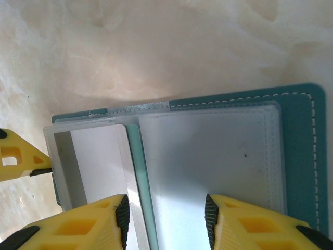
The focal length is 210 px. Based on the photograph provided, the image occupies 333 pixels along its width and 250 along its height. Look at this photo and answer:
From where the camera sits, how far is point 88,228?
0.07m

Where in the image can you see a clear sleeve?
(208, 156)

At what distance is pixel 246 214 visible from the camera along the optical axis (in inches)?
2.77

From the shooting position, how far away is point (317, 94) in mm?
70

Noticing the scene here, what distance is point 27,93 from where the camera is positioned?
6.67 inches

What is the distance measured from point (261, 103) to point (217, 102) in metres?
0.02

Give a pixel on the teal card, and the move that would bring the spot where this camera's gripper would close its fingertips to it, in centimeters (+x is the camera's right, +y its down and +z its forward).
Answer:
(136, 156), offset (-1.6, -2.1, 1.2)

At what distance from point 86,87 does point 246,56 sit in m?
0.10

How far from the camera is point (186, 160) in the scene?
93 millimetres

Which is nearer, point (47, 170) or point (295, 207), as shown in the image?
point (295, 207)

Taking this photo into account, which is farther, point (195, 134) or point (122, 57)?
point (122, 57)

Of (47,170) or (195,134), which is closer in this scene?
(195,134)

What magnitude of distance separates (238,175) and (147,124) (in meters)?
0.05

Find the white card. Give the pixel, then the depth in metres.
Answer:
(98, 161), 0.112 metres

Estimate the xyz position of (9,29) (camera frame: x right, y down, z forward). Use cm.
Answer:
(-12.8, -7.9, 16.5)

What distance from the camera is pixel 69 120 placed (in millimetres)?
141

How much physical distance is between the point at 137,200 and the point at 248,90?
0.08 m

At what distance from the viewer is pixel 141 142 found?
0.348 ft

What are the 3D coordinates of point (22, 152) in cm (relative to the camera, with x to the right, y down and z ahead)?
(-8.6, 1.5, 12.1)

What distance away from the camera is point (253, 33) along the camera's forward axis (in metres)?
0.08
